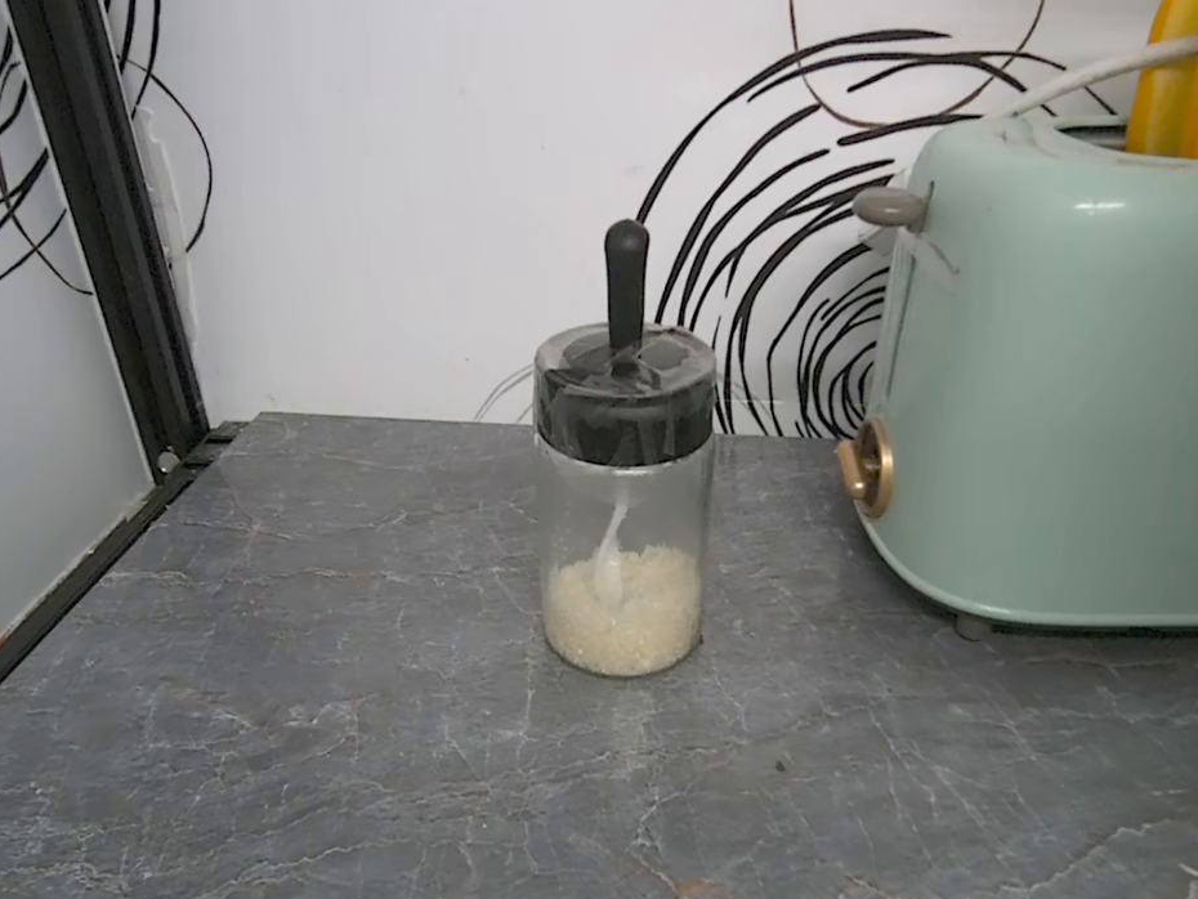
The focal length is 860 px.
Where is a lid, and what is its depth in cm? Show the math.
Position in the image: (624, 378)
Opposite edges: (544, 343), (703, 343)
Apparent size = 703 − 544 = 159 px
True size ≈ 5.4 cm
Distance from the camera = focal length × true size ÷ apparent size = 860 × 5.4 ÷ 159 = 29.2 cm
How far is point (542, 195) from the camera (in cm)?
47.4
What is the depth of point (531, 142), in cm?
46.2
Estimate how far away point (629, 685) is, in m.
0.323
